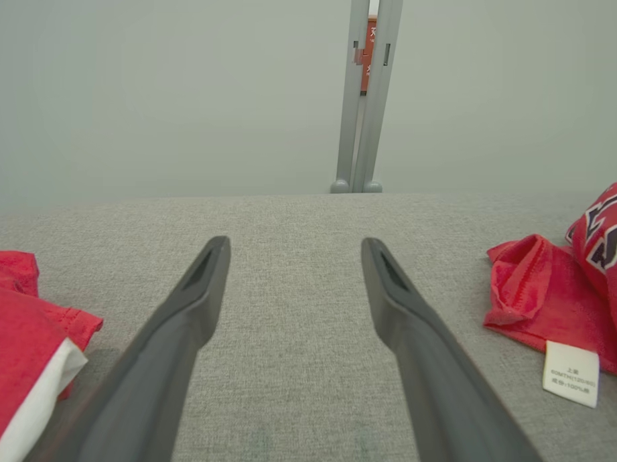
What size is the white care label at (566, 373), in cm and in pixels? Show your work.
True size ≈ 2.8 cm
Edge pixels: (544, 371), (597, 377)
Size in pixels = sqrt((597 - 544)^2 + (377 - 371)^2) = 53 px
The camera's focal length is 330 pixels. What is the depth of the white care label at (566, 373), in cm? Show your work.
Distance from the camera = focal length * true size / size in pixels = 330 * 2.8 / 53 = 17.4 cm
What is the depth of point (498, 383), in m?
0.176
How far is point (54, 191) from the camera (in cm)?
67.6
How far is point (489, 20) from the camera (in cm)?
54.1
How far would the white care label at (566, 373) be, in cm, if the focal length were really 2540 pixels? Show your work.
Distance from the camera = focal length * true size / size in pixels = 2540 * 2.8 / 53 = 134.2 cm
